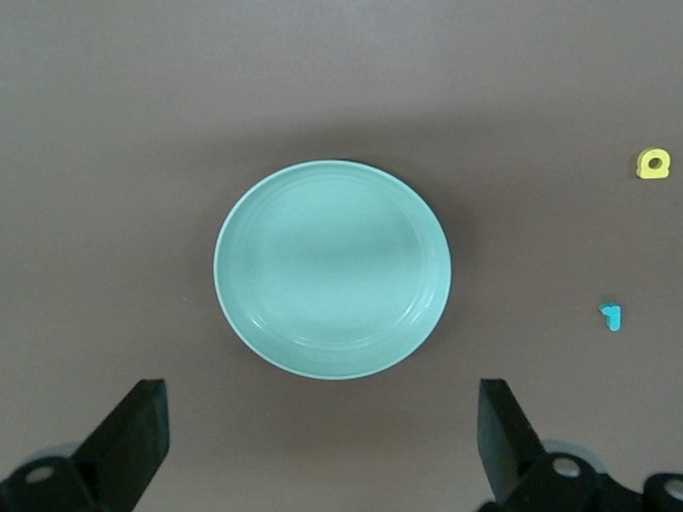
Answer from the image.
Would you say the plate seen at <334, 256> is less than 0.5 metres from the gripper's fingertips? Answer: yes
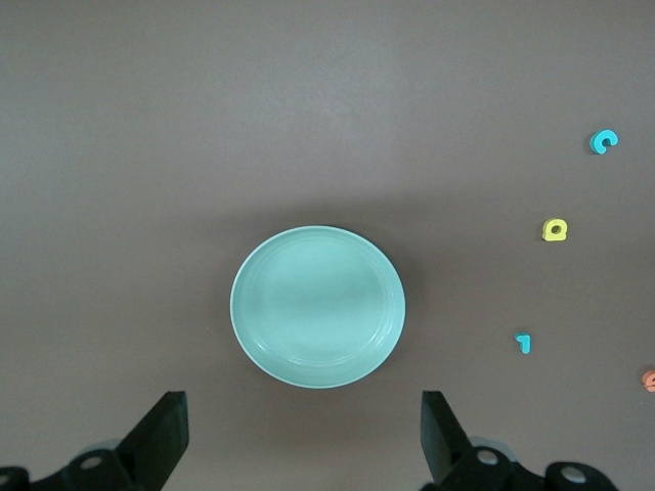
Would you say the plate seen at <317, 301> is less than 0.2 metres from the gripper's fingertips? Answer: no
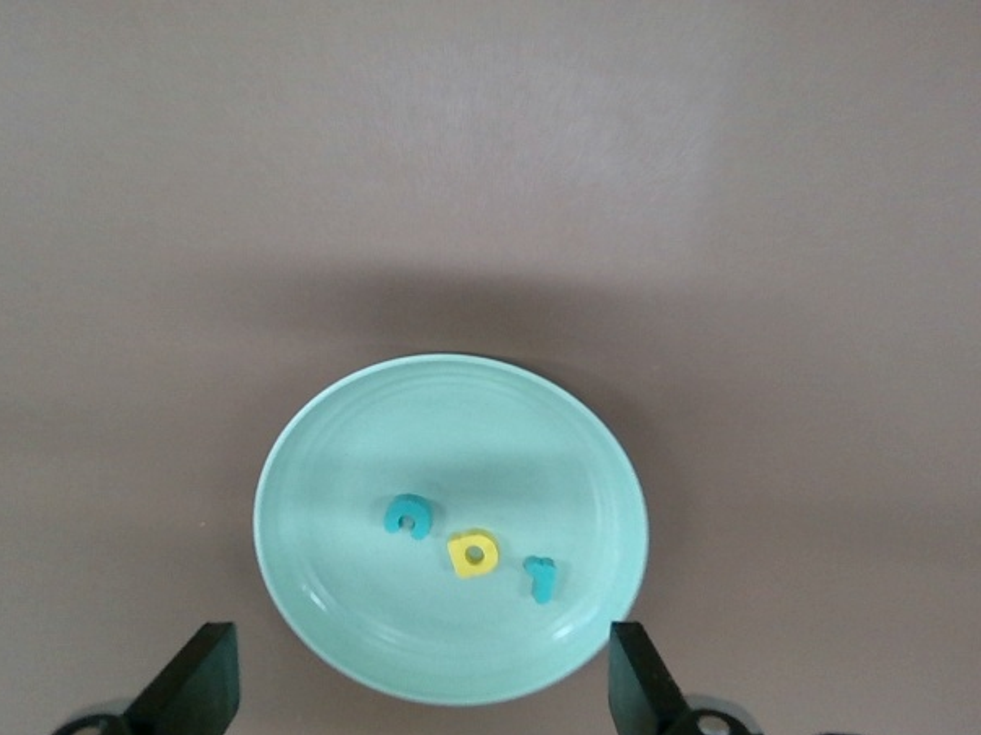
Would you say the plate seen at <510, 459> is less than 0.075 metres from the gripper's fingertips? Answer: no
